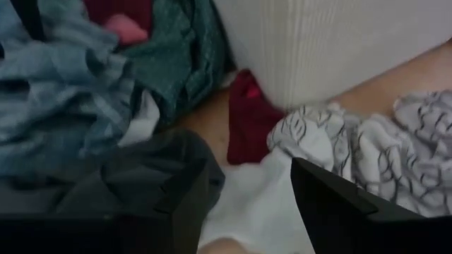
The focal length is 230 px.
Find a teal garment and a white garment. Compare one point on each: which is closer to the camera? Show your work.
Teal garment: at (178, 61), depth ≈ 25.5 cm
White garment: at (253, 217), depth ≈ 19.6 cm
Comparison: 19.6 < 25.5
Closer to the camera: white garment
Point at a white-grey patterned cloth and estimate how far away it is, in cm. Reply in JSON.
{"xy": [390, 155], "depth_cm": 18.2}
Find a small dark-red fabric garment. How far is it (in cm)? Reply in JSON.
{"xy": [255, 116], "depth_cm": 24.8}
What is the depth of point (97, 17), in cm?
25.2
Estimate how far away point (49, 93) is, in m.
0.194
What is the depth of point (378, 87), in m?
0.274
